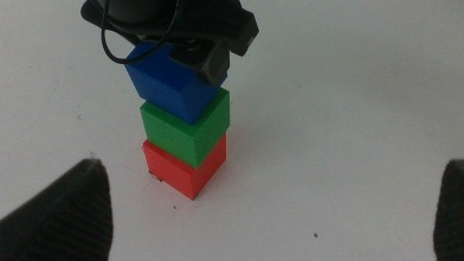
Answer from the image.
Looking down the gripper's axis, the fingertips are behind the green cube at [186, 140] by 0.25m.
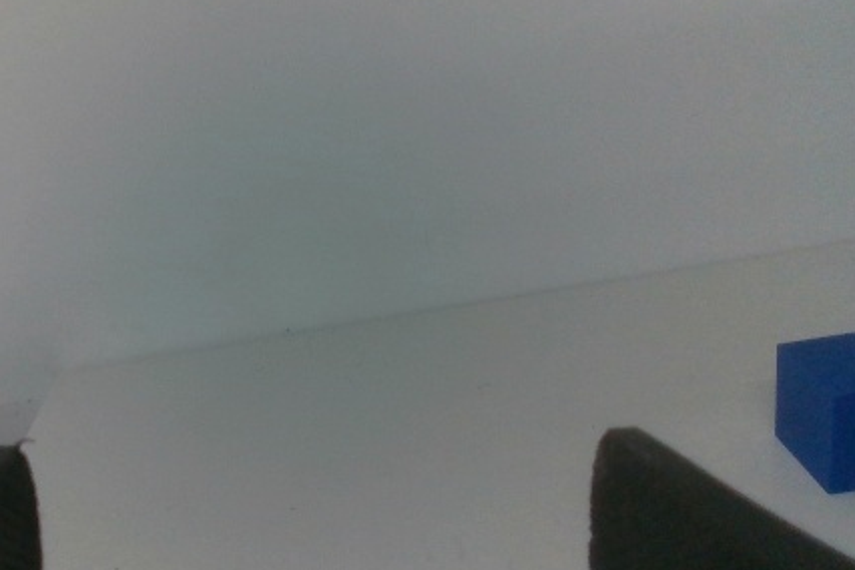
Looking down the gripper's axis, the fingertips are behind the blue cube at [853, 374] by 0.25m.
